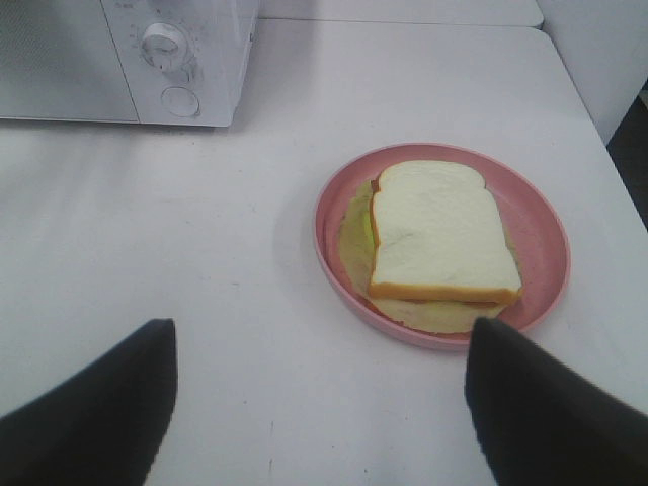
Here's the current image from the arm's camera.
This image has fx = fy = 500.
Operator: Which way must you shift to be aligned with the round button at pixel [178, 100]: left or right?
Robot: Left
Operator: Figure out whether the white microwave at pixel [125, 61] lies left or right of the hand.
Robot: Left
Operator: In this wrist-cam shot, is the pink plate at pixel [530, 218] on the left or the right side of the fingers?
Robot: Right
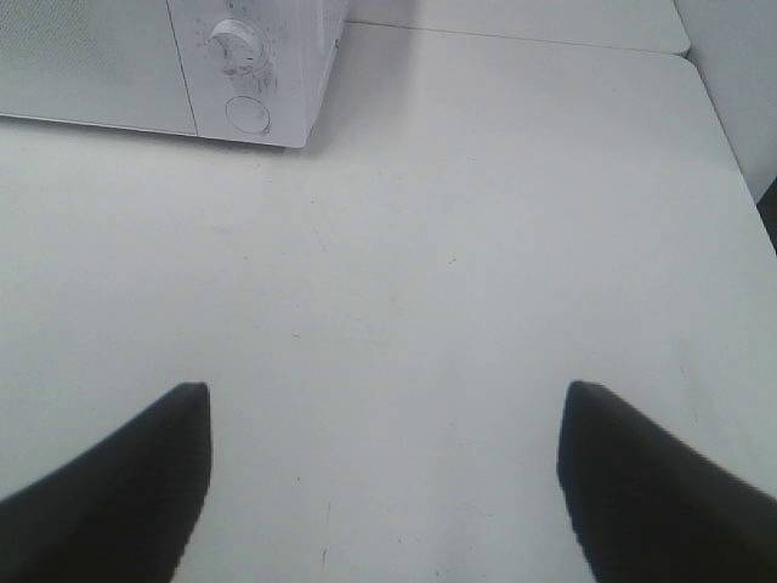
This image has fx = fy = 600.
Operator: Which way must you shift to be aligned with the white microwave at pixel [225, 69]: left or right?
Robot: Left
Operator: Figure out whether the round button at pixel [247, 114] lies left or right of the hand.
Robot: Left
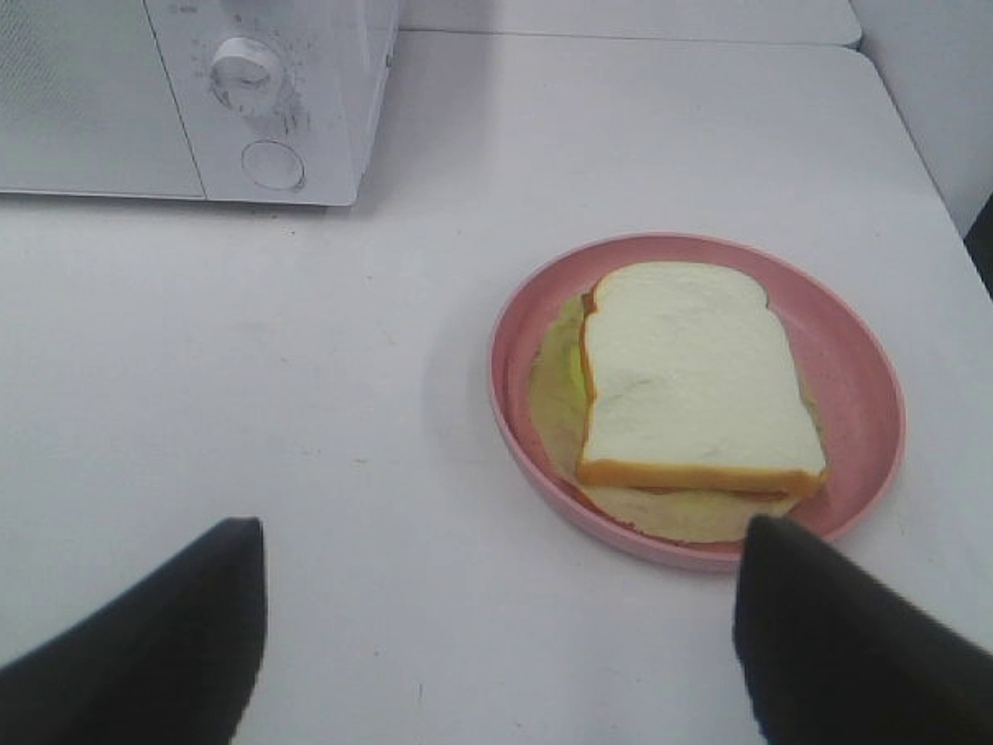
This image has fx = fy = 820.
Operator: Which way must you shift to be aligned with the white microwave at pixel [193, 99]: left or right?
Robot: Left
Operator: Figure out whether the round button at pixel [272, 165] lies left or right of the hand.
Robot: Left
